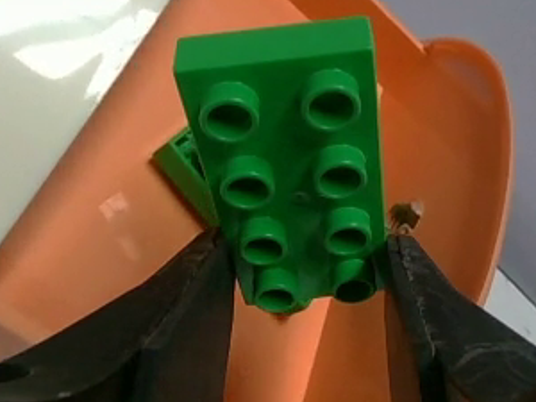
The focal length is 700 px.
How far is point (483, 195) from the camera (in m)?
0.204
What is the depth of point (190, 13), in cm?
24.3
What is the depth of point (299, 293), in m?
0.147
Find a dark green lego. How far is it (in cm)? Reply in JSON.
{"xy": [279, 100], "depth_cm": 11.3}
